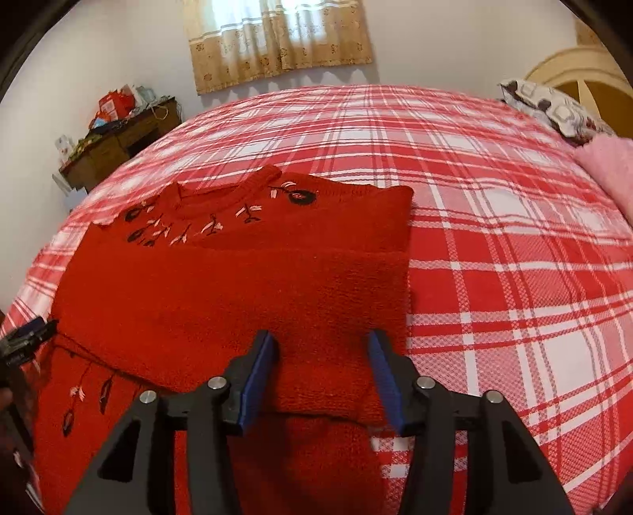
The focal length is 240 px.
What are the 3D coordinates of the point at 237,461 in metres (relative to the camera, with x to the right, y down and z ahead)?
(-0.037, 0.085, 0.081)

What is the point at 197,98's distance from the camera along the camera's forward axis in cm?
161.2

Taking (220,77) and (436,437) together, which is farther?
(220,77)

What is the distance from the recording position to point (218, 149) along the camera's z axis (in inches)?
14.84

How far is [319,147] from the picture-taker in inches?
11.73

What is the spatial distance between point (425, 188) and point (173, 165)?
1.468 feet

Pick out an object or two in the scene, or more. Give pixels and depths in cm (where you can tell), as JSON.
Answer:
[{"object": "sweater", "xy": [237, 285], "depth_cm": 13.6}, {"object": "pink blanket", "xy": [609, 166]}]

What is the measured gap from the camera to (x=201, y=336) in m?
0.123

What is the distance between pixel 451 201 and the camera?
0.632 ft

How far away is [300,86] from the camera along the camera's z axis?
5.000ft

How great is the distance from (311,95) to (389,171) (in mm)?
694

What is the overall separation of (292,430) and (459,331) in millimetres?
102

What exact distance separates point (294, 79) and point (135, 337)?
2.075 meters

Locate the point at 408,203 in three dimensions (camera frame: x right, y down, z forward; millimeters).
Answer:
(67, -52, 169)

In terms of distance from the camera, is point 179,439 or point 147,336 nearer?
point 179,439

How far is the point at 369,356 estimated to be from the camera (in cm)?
10.4

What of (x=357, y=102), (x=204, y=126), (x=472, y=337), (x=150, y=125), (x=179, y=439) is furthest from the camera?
(x=150, y=125)

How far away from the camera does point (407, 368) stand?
83mm
